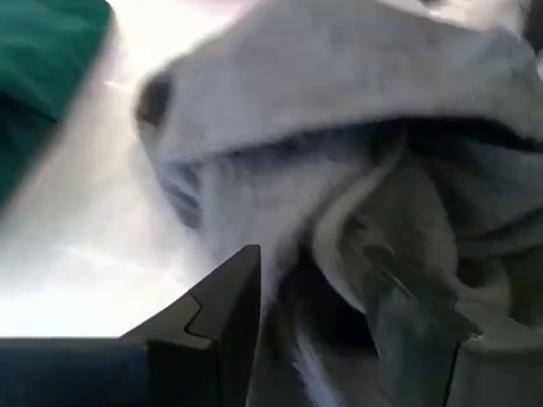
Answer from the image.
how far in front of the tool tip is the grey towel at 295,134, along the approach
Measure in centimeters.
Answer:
3.6 centimeters
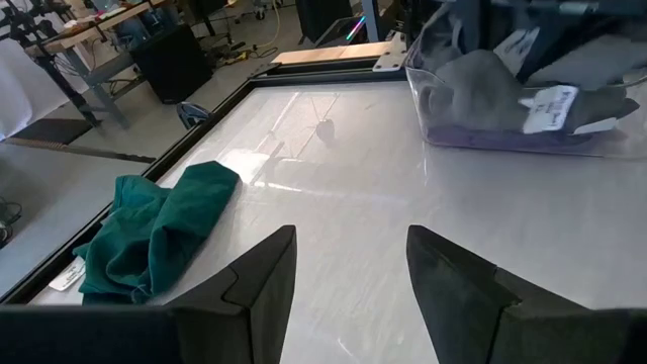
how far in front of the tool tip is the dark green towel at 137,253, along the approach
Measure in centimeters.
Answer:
21.1 centimeters
